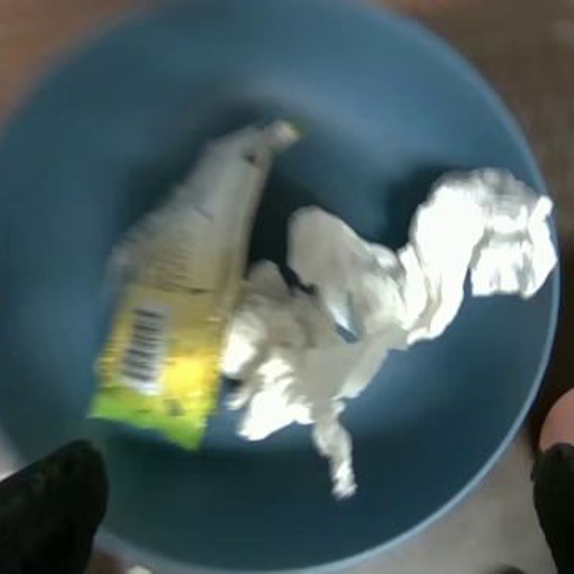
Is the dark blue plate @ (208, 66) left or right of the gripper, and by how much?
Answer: left 4.5 cm
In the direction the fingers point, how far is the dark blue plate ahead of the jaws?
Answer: 16.0 cm
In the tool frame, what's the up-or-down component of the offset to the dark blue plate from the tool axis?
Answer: up 6.1 cm
